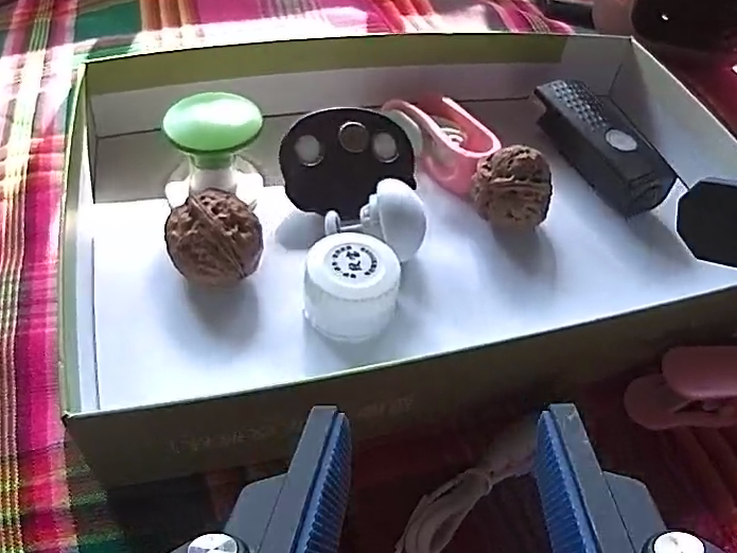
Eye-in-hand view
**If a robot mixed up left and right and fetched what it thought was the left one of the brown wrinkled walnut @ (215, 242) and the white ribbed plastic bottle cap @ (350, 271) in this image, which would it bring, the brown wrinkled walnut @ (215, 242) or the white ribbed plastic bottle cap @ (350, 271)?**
The white ribbed plastic bottle cap

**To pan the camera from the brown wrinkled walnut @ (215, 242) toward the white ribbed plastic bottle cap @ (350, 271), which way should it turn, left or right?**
Right

